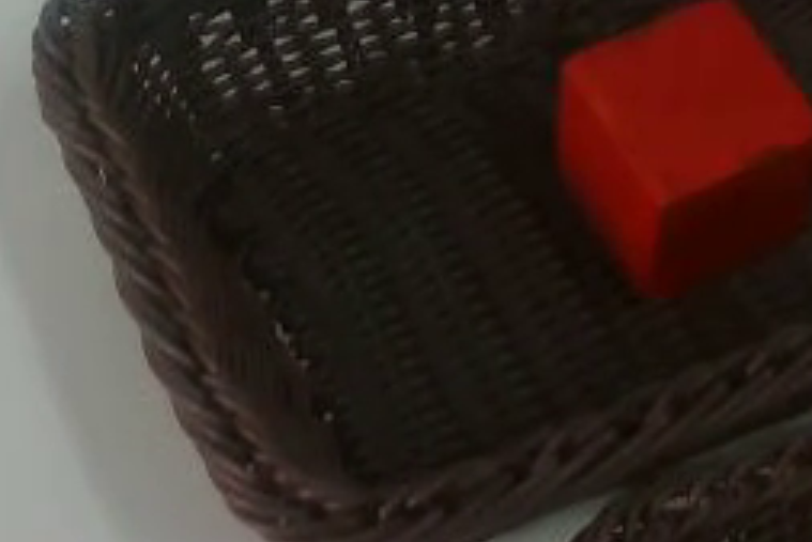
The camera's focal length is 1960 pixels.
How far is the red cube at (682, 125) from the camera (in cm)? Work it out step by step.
True size ≈ 6.8 cm
Edges: (636, 31), (750, 261)
Size in pixels = √((750 − 636)² + (261 − 31)²) = 257 px
Distance = focal length × true size ÷ size in pixels = 1960 × 6.8 ÷ 257 = 51.9 cm
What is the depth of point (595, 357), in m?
0.508
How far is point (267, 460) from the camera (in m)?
0.426
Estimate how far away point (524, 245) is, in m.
0.530
